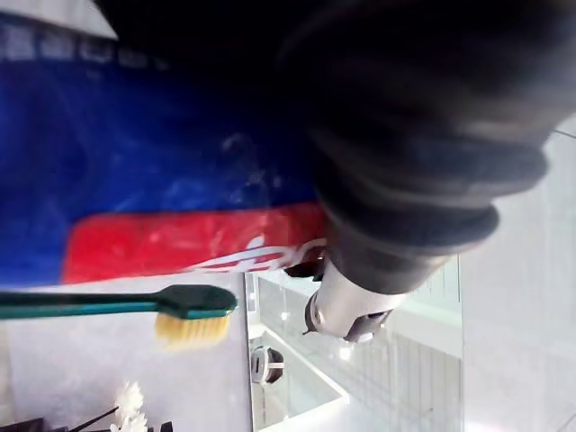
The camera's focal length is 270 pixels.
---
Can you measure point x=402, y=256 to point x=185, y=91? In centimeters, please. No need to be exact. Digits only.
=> 6
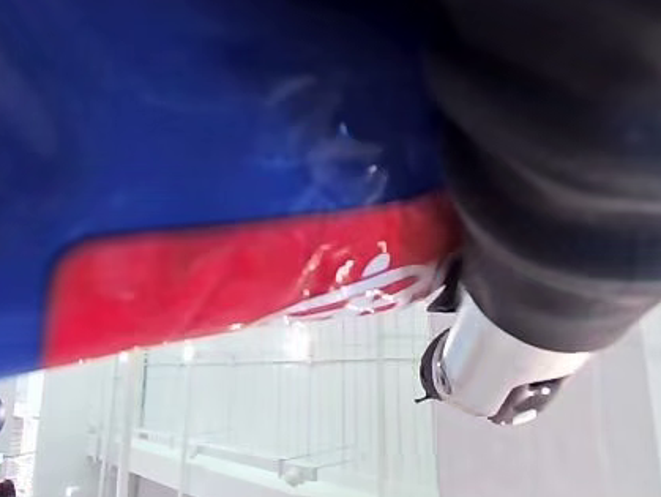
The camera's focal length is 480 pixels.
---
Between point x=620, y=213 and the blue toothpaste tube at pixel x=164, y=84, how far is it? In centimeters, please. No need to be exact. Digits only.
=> 6
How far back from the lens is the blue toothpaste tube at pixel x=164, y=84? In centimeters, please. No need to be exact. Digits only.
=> 6
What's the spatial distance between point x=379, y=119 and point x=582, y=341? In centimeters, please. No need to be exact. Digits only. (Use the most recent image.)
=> 6
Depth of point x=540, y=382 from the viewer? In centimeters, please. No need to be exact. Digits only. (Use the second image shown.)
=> 12
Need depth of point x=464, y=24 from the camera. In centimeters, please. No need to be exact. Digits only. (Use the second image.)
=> 5
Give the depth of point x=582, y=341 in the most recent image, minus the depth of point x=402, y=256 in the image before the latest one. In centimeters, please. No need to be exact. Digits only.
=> 2
